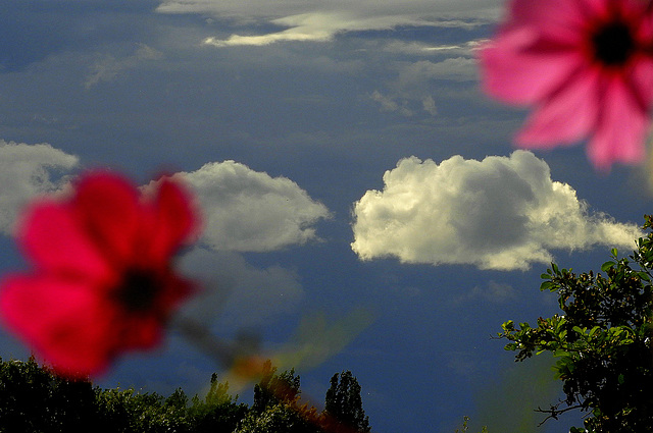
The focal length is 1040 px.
From where the picture was taken, the dark flower center near (613, 44) is about three hundred thirty-eight millimetres away.
In camera coordinates, the flower petal near (524, 67) has a depth of three hundred fifteen millimetres.
From the viewpoint of this photo, the spot at (117, 316) is three hundred nine millimetres away.
From where the picture was taken, the spot at (514, 69) is about three hundred twelve millimetres away.
In this image, the depth of the spot at (54, 271) is roughly two hundred ninety-five millimetres.
The spot at (64, 310) is at a depth of two hundred ninety-seven millimetres.
